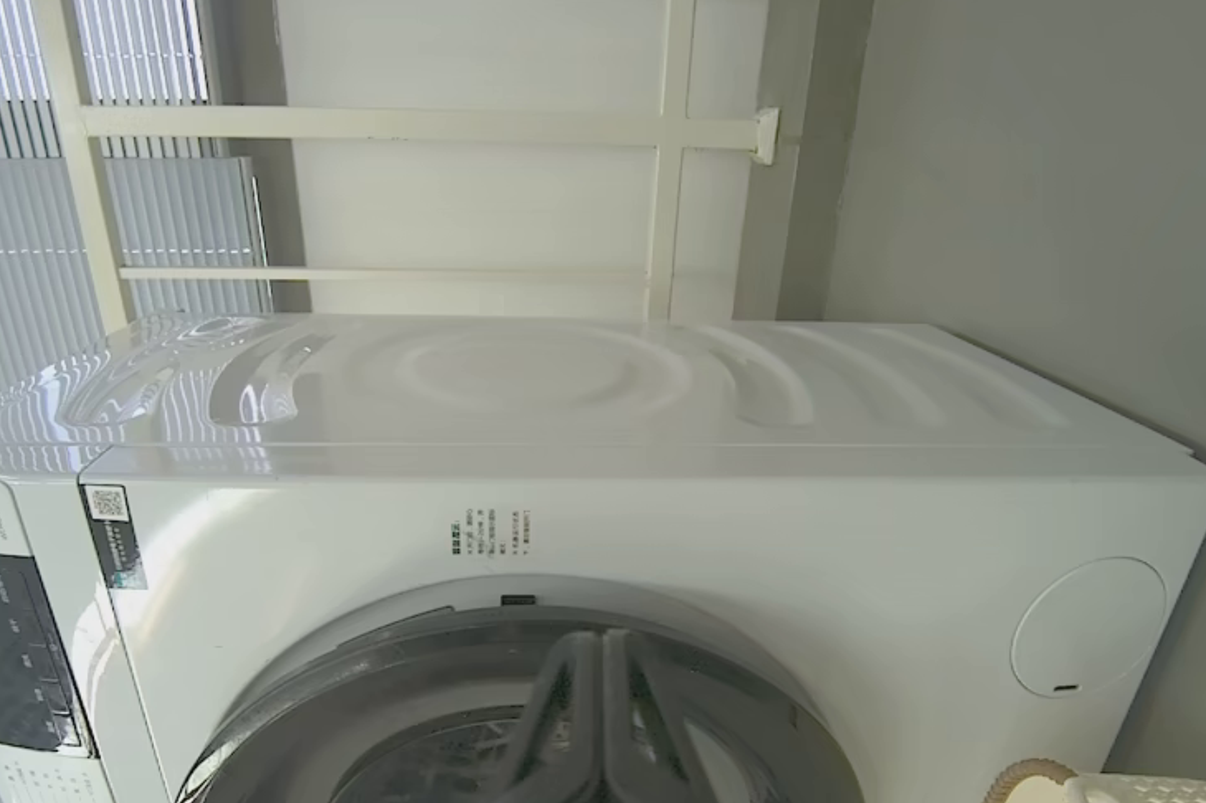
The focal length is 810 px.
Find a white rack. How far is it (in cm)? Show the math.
Pixel: (668, 133)
Opposite edges: (59, 131), (777, 116)
Size in pixels = sqrt((777 - 59)^2 + (131 - 116)^2) = 718 px
True size ≈ 87.4 cm
Distance = focal length * true size / size in pixels = 810 * 87.4 / 718 = 98.6 cm
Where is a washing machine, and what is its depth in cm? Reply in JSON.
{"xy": [265, 537], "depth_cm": 43.1}
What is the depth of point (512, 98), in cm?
103.6
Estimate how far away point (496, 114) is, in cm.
102.7
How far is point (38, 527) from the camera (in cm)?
41.7
